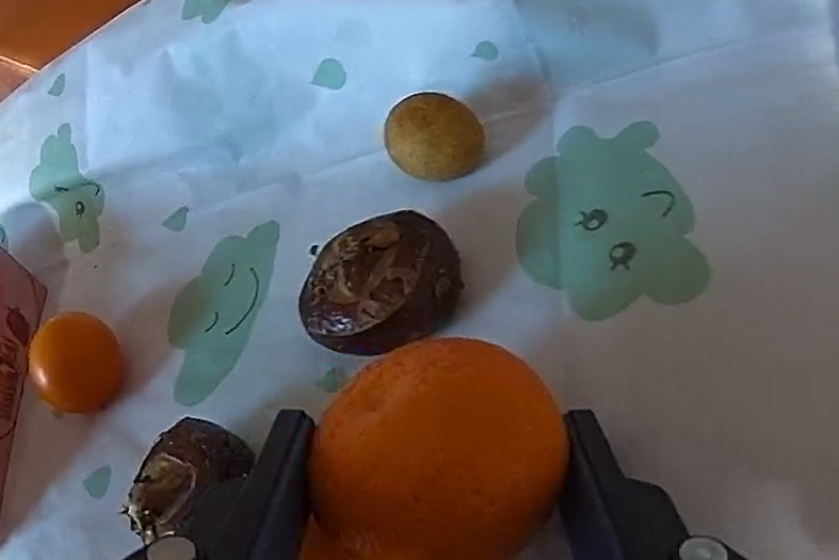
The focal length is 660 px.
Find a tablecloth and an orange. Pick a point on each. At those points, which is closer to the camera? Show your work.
Tablecloth: pixel (744, 379), depth ≈ 12.0 cm
Orange: pixel (440, 464), depth ≈ 9.5 cm
Compare the depths: 9.5 < 12.0
Closer: orange
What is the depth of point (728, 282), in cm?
13.4
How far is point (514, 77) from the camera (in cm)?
20.0
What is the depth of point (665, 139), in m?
0.168
